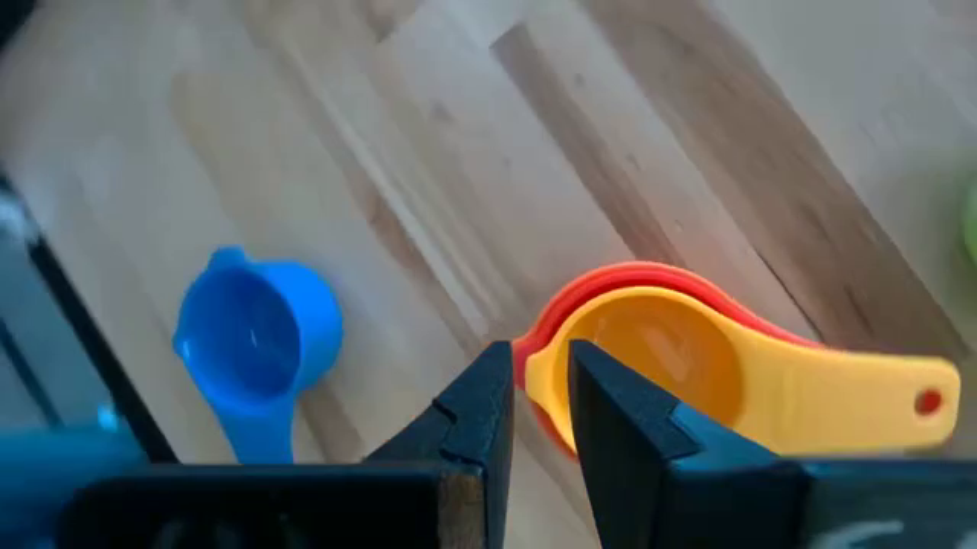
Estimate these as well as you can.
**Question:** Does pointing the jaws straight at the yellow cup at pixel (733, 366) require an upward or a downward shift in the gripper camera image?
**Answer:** Down.

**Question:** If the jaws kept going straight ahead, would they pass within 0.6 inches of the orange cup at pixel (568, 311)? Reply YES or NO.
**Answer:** NO.

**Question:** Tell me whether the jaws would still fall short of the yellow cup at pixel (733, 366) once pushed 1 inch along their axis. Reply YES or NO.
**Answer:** YES.

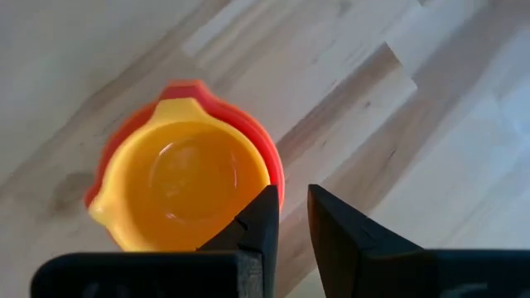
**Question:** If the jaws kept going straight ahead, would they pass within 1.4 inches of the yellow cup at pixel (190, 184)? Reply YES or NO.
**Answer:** NO.

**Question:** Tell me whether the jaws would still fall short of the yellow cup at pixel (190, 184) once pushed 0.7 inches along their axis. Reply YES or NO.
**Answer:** YES.

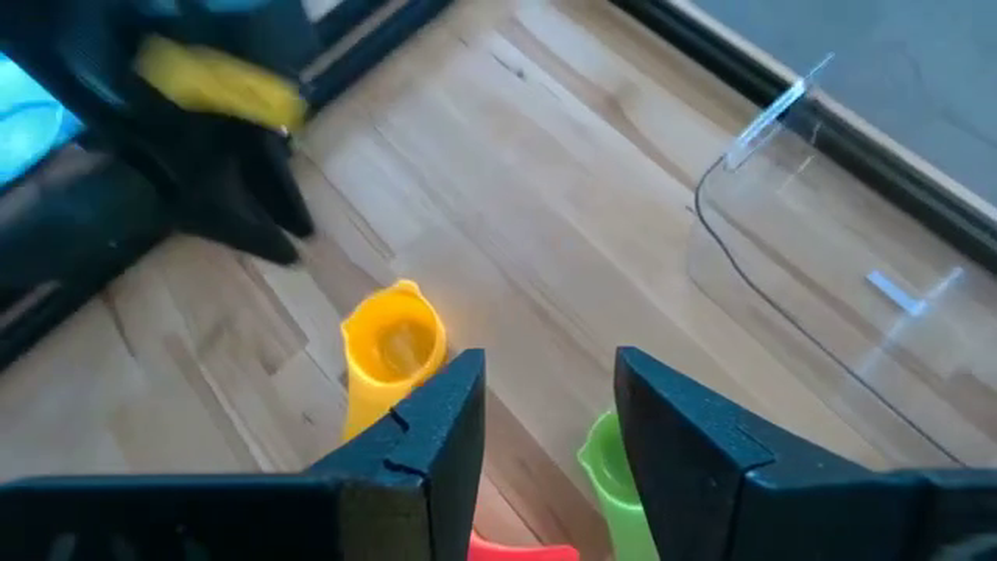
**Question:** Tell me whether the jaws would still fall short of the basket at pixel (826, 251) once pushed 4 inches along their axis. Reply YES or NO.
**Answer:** YES.

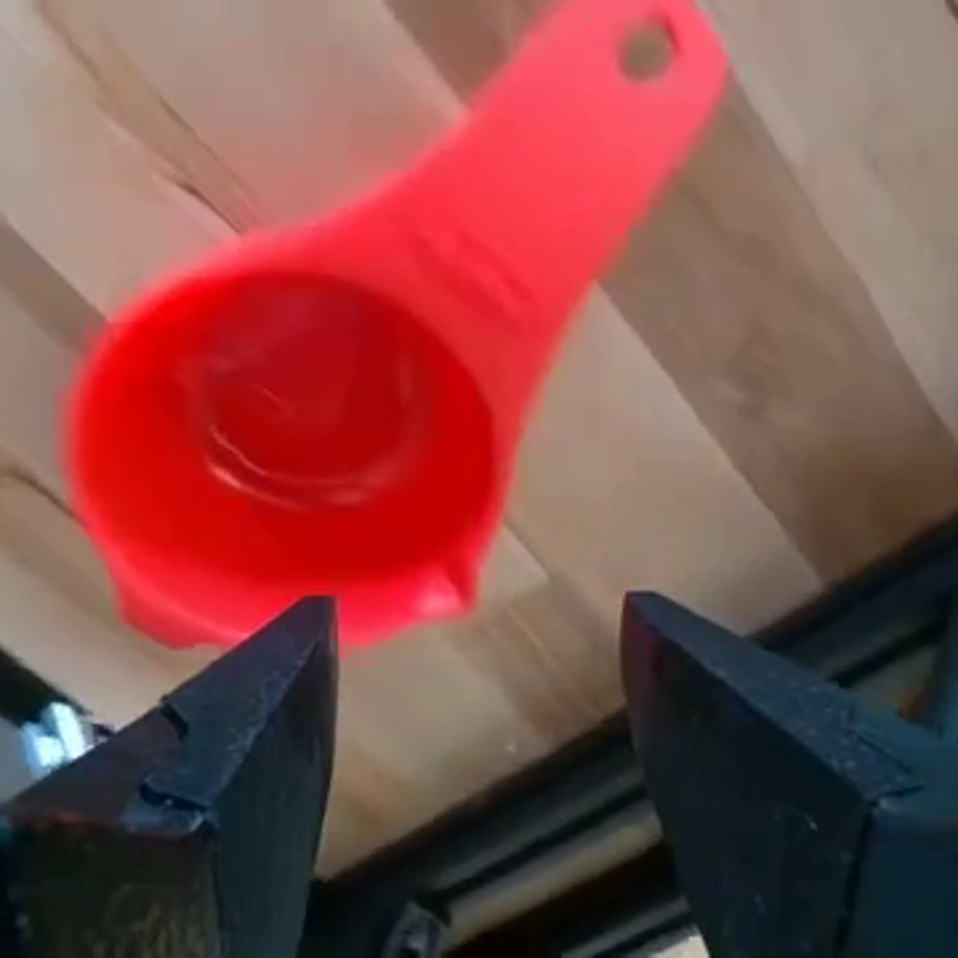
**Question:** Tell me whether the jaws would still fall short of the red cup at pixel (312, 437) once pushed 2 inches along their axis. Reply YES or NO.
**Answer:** YES.

